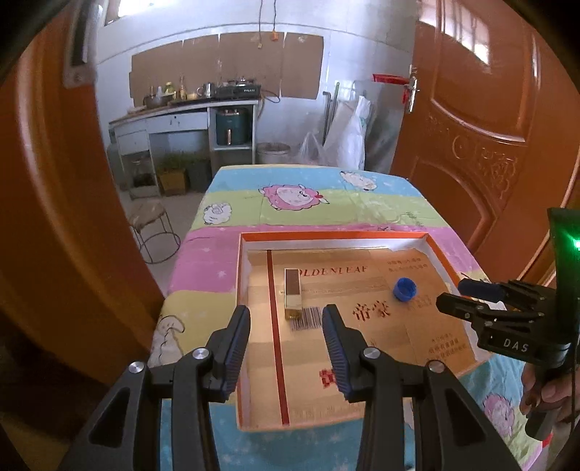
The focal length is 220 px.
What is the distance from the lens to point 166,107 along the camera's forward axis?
1162mm

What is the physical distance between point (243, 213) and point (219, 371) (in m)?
0.333

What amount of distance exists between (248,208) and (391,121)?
1467 mm

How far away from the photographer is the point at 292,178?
19.59 inches

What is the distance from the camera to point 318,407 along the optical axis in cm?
16.6

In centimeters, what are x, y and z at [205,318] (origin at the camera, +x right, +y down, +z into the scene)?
(-9.0, 7.1, 22.5)

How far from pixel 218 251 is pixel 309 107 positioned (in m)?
1.933

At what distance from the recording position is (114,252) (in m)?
0.150

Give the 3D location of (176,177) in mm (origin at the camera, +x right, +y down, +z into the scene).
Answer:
(-904, -613, 1572)

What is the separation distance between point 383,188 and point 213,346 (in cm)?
54.0

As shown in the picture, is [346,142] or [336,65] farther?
[336,65]

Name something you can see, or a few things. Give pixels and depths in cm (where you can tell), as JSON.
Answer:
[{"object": "orange wooden door", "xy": [489, 127]}, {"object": "blue bottle cap", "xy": [405, 288], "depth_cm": 25.6}, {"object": "kitchen counter", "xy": [181, 116], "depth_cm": 122.1}, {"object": "small gold box", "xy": [292, 294], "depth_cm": 23.4}, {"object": "orange-rimmed tray", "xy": [326, 236], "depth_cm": 30.4}, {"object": "stool", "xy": [148, 213], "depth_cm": 101.7}]

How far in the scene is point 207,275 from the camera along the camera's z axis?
270 mm

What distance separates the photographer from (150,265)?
1.115 meters

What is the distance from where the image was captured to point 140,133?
124.7 centimetres

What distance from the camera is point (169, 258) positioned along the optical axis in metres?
1.173

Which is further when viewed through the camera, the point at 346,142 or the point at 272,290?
the point at 346,142

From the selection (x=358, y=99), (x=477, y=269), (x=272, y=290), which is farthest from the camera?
(x=358, y=99)
